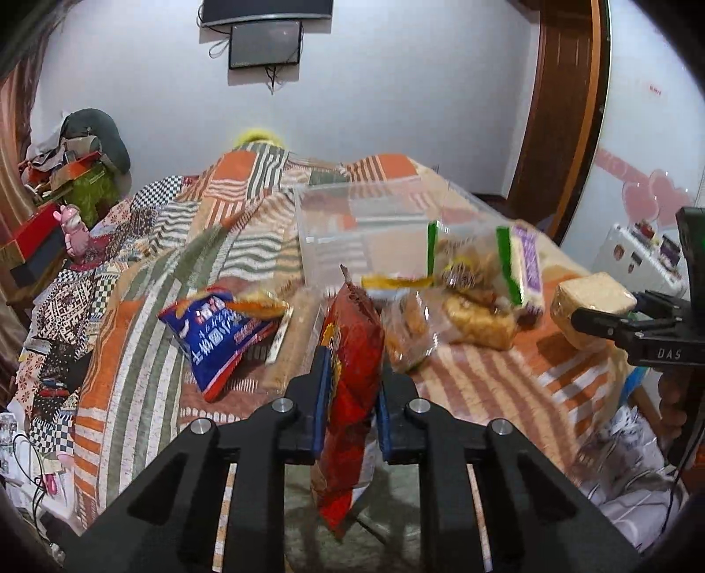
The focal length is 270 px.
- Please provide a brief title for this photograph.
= Robotic Grippers Handling Packaged Snacks
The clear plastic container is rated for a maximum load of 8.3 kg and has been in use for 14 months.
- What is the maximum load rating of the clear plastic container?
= The clear plastic container is rated for a maximum load of 8.3 kg.
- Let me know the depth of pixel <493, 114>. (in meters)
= 1.646
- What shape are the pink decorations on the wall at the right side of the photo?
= The pink decorations on the wall are heart-shaped.
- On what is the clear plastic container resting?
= On the patterned bed covering
